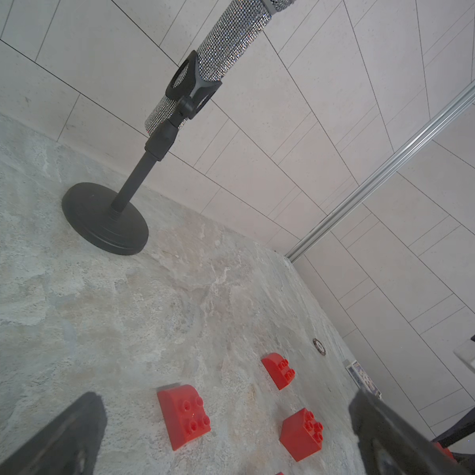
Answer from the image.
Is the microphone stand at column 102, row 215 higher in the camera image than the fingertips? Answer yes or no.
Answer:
yes
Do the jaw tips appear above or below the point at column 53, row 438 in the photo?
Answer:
above
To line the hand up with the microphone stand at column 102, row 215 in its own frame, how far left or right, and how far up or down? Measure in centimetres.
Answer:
15.5 cm left and 2.4 cm down
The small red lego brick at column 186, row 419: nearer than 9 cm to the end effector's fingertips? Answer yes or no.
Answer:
no
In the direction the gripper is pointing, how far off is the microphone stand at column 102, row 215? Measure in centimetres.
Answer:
approx. 24.0 cm
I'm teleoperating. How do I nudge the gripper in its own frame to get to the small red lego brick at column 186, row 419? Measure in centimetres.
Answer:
3.7 cm left, 13.4 cm down and 7.6 cm forward
